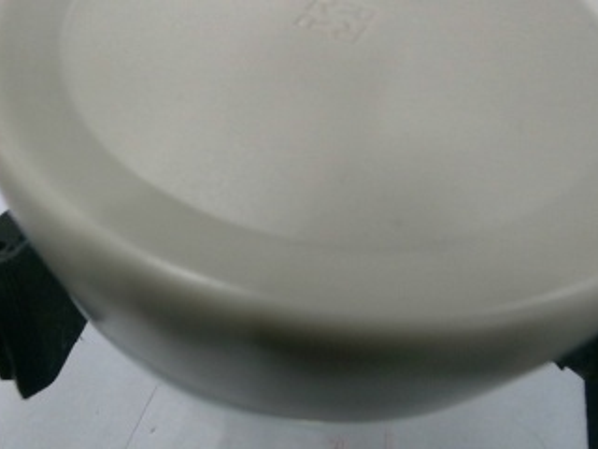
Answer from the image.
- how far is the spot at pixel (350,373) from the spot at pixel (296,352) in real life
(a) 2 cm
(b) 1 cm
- b
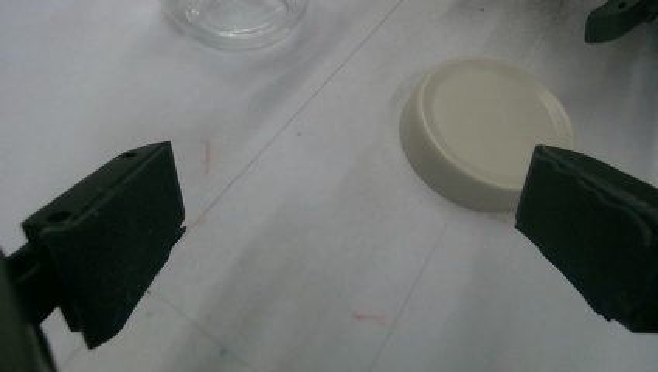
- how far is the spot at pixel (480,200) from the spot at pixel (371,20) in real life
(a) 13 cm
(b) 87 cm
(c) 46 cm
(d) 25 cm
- a
